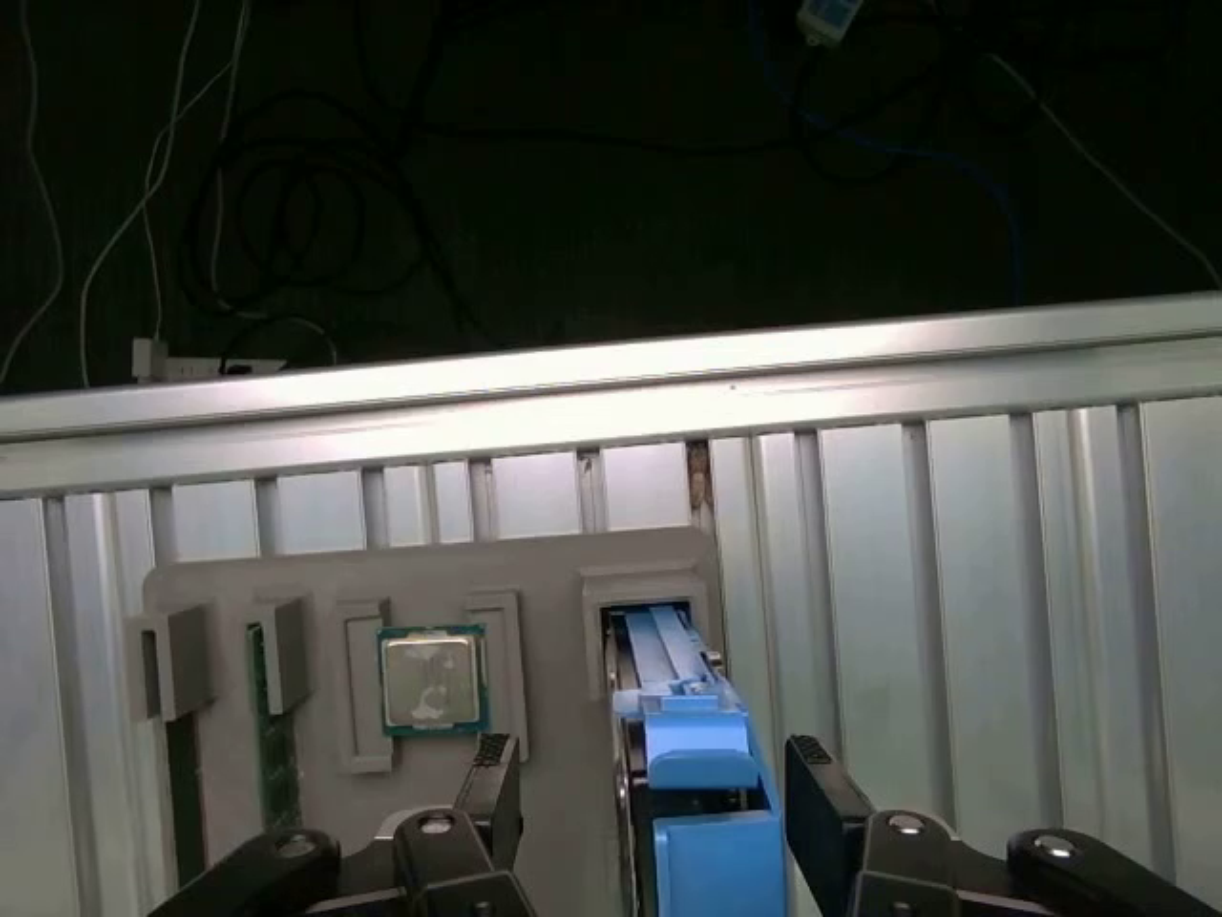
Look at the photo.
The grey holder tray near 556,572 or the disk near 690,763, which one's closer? Closer: the disk
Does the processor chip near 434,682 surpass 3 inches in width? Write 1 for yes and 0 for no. 0
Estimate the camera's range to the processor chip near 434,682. Estimated at 10.1 inches.
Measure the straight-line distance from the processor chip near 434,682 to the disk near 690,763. ~6.3 inches
